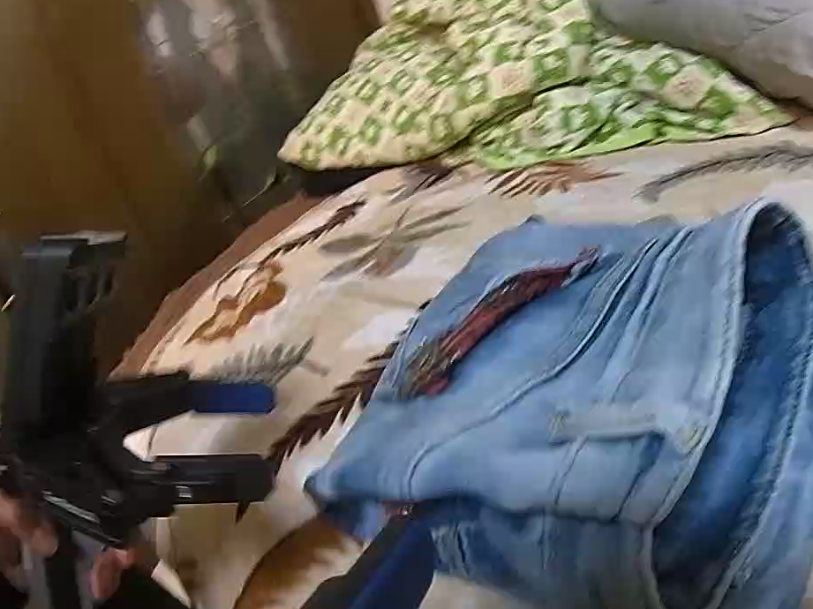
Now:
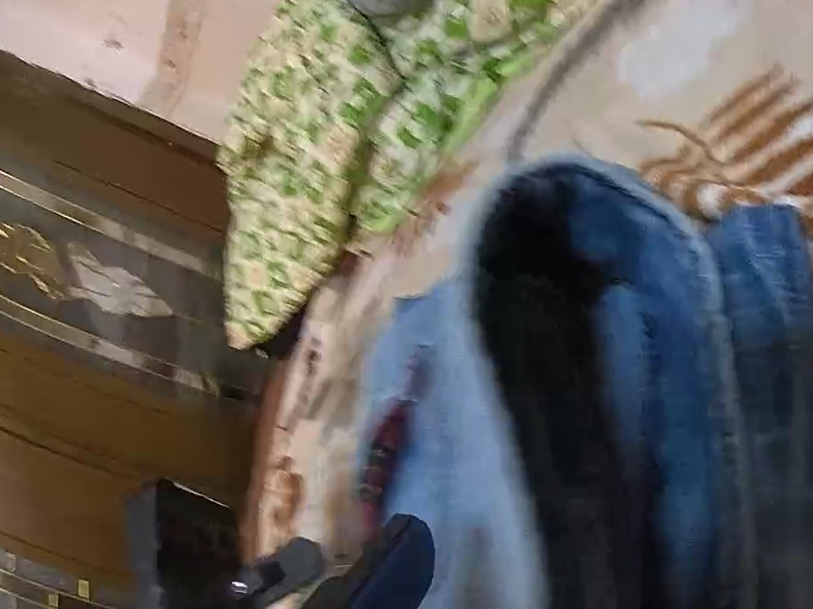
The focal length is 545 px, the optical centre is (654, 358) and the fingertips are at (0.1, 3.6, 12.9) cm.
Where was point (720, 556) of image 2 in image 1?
[764, 459]
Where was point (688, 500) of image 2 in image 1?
[744, 429]
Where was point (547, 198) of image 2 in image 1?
[769, 228]
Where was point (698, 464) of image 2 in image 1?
[762, 412]
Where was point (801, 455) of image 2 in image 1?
out of view
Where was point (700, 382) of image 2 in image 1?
[788, 370]
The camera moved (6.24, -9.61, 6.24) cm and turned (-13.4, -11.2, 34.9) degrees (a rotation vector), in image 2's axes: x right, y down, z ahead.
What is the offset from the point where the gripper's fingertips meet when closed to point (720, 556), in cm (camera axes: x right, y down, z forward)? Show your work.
In image 1: (764, 459)
Lens distortion: small
With the camera's turn undone = (764, 459) rotated by (13.4, 11.2, -34.9) degrees = (877, 221)
Parallax in y = 221 - 556 = -335 px
Pixels from centre = 221 - 358 = -137 px
Depth = (focal length * move down - pixels from centre * move ahead) / parallax = (545 * (-9.61) - (-137) * 6.24) / (-335) = (-5237.45 - (-854.88)) / (-335) = -4382.57 / (-335) = 13.1 cm
Right of the camera ~ 1.7 cm
Down from the camera ~ 5.0 cm
Offset = (right, down, depth) - fingertips = (1.7, 5.0, 13.1) - (0.1, 3.6, 12.9) = (1.6, 1.4, 0.2) cm
Would closing now pinch that exact spot? maybe
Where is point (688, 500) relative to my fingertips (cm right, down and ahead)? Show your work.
In image 1: (744, 429)
Lens distortion: small
With the camera's turn undone = (744, 429) rotated by (13.4, 11.2, -34.9) degrees = (841, 207)
Parallax in y = 207 - 500 = -293 px
Pixels from centre = 207 - 358 = -151 px
Depth = (focal length * move down - pixels from centre * move ahead) / parallax = (545 * (-9.61) - (-151) * 6.24) / (-293) = (-5237.45 - (-942.24)) / (-293) = -4295.21 / (-293) = 14.7 cm
Right of the camera = (x - centre x) * depth / focal length = (688 - 654) * 14.7 / 545 = 0.9 cm
Down from the camera = (y - centre y) * depth / focal length = (500 - 358) * 14.7 / 545 = 3.8 cm
Offset = (right, down, depth) - fingertips = (0.9, 3.8, 14.7) - (0.1, 3.6, 12.9) = (0.8, 0.2, 1.8) cm
Would closing now pinch that exact spot? no
